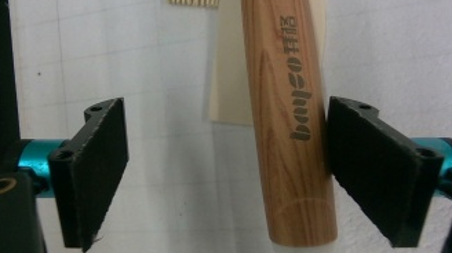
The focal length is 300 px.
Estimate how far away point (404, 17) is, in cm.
10.8
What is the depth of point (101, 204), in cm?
7.6
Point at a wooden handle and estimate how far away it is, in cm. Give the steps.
Pixel: (280, 41)
Opposite edges: (252, 97), (320, 89)
Span in the image = √((320 − 252)² + (97 − 89)²) = 68 px
Real span ≈ 2.1 cm
Distance from the camera = focal length × real span ÷ span in the image = 300 × 2.1 ÷ 68 = 9.3 cm
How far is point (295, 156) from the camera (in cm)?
9.0
